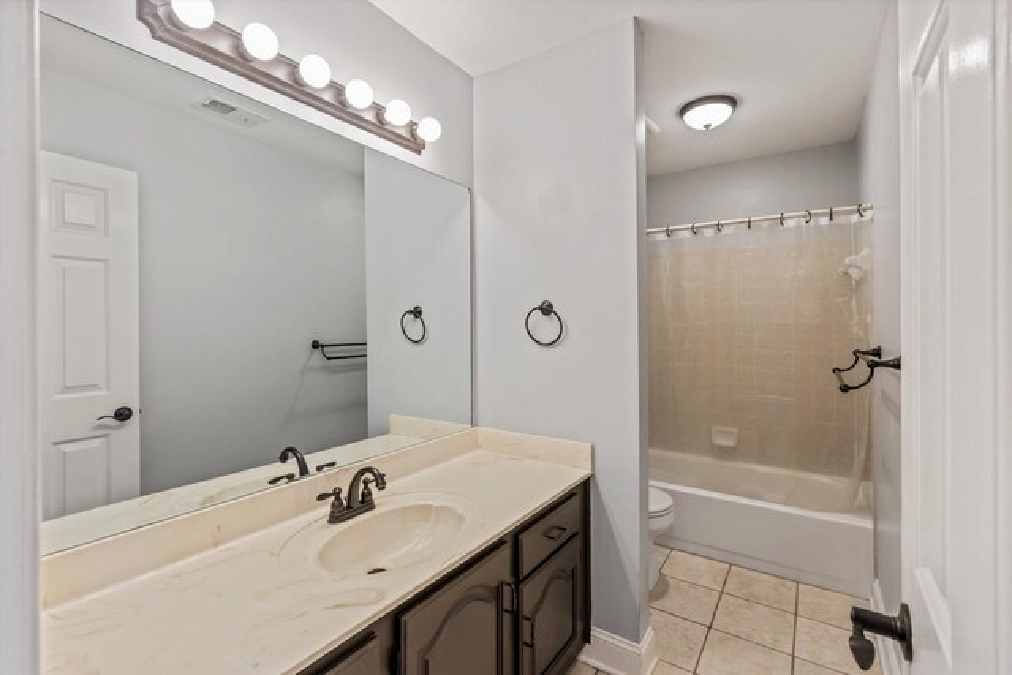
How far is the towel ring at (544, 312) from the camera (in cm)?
189.8
